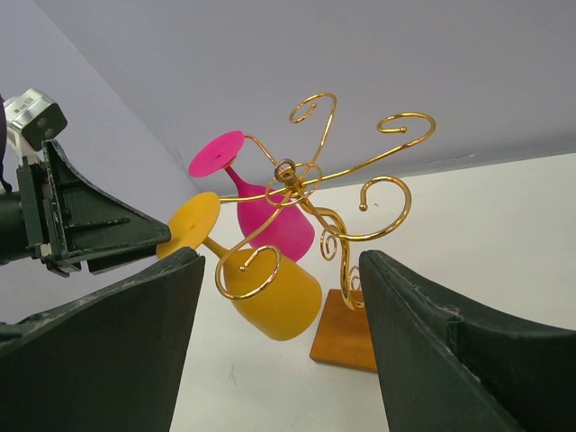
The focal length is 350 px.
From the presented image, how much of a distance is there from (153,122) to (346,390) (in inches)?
29.63

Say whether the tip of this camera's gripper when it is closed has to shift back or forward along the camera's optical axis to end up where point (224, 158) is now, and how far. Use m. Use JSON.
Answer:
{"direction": "forward", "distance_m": 0.227}

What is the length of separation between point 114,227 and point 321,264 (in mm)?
452

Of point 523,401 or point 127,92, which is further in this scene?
point 127,92

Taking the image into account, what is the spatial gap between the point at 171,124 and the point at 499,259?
758 mm

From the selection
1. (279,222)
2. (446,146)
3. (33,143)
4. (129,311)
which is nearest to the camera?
(129,311)

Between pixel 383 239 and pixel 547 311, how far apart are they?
0.266m

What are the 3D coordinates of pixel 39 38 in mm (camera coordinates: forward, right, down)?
(710, -501, -355)

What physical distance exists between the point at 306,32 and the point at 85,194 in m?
0.476

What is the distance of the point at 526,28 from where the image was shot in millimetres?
500

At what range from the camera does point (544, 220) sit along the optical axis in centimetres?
52.8

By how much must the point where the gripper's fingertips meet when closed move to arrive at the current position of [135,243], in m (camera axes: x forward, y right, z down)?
(0.140, -0.121, 0.006)

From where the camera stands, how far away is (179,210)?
1.101 ft

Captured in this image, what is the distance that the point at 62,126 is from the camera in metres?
0.331

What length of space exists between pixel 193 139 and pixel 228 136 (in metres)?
0.530

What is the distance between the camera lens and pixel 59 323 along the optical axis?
2.77 inches

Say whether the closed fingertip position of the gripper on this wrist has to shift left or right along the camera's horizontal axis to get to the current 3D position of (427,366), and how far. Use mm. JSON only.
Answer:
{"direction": "right", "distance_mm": 36}

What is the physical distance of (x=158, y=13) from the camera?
0.652 m

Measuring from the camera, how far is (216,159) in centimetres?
38.6

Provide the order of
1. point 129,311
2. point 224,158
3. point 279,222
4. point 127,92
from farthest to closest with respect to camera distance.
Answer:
point 127,92
point 279,222
point 224,158
point 129,311

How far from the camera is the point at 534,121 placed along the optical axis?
1.956ft

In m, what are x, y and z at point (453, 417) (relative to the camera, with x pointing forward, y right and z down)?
(0.074, 0.036, 0.043)

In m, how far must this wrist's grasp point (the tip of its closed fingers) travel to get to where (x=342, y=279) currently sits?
0.275

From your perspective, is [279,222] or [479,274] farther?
[479,274]

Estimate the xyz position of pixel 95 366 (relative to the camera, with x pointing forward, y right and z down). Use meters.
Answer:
(0.066, -0.036, 0.029)

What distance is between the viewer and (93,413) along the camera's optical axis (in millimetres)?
69

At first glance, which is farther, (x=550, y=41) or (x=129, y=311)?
(x=550, y=41)
